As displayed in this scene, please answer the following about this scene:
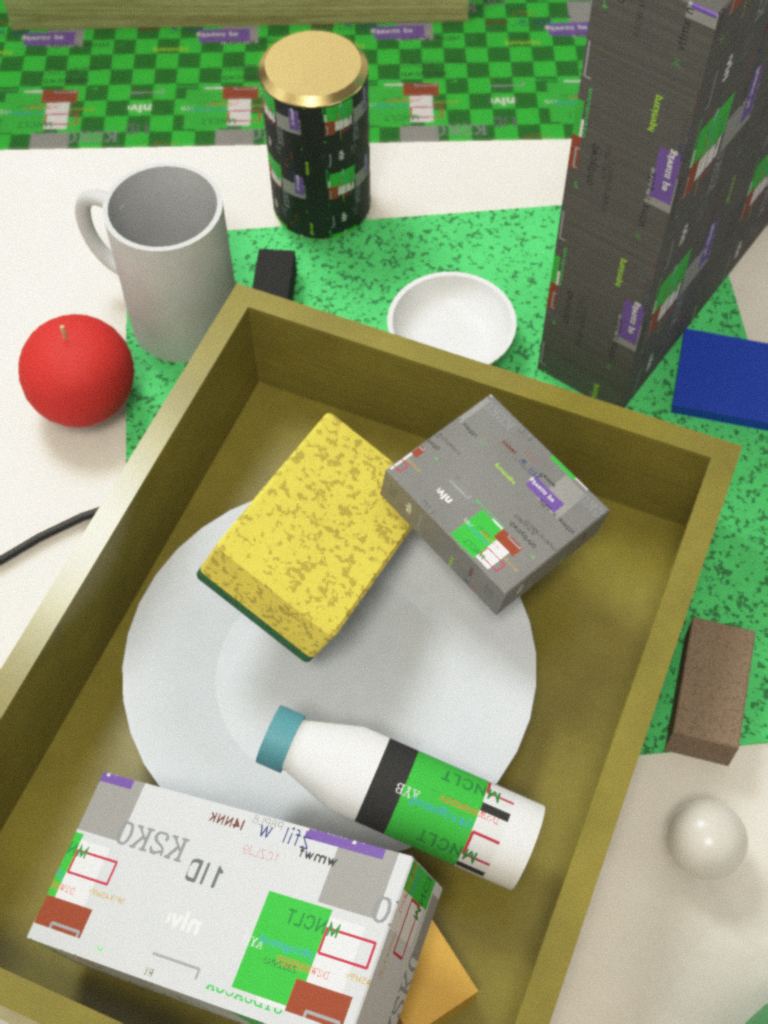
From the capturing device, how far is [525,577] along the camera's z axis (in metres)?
0.67

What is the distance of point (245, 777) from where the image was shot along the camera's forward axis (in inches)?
27.24

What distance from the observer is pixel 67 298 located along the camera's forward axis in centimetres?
87.5

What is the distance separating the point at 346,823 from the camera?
67.3 cm

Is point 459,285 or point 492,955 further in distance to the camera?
point 459,285

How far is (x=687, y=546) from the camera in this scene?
687 millimetres

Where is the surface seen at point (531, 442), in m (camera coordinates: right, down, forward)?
(0.078, -0.037, 0.708)

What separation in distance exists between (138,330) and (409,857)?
0.41 m

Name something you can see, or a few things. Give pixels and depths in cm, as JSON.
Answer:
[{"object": "box", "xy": [237, 909], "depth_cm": 58.3}, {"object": "bottle", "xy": [406, 794], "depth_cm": 62.4}]

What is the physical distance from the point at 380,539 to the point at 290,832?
170mm

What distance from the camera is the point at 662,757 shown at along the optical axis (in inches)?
27.96

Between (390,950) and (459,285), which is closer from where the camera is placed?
(390,950)

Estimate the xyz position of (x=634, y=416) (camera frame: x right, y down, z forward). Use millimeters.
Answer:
(136, -52, 730)

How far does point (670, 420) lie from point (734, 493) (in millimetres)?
61

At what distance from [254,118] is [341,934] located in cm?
154.7

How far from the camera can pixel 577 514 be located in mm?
691

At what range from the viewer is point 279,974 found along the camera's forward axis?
0.56 metres

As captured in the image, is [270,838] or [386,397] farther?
[386,397]
